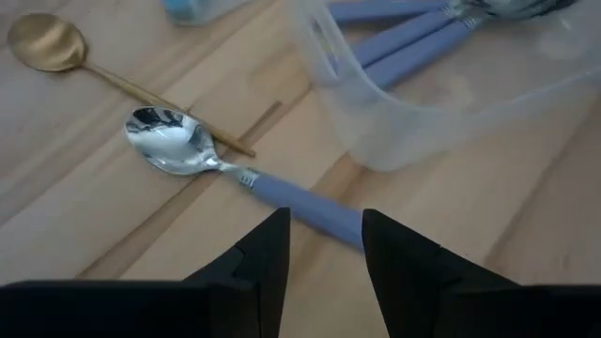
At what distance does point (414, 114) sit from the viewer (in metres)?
0.185

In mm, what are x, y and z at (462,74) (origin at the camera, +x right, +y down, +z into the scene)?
(104, -64, 197)

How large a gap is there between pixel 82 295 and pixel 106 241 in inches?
6.01

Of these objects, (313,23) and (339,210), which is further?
(313,23)

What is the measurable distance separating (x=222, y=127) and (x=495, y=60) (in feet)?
0.604

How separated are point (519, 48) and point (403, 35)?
0.276 ft

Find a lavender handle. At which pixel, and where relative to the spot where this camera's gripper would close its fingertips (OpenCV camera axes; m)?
(305,206), offset (-0.009, -0.001, 0.056)

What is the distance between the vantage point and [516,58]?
20.1 cm

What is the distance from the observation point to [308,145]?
180mm

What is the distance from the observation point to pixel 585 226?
16.4 cm

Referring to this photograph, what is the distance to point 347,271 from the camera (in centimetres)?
15.7

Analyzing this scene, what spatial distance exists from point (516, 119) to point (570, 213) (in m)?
0.061

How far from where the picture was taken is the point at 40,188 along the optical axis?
0.172m

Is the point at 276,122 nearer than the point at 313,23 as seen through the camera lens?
Yes

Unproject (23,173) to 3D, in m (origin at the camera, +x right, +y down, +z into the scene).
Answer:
(-0.163, 0.001, 0.175)

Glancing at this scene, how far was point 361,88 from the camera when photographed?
0.185 meters

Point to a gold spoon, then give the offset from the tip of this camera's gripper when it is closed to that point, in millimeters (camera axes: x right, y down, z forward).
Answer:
(56, 42), offset (-170, -103, 86)

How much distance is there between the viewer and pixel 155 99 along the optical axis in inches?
7.41
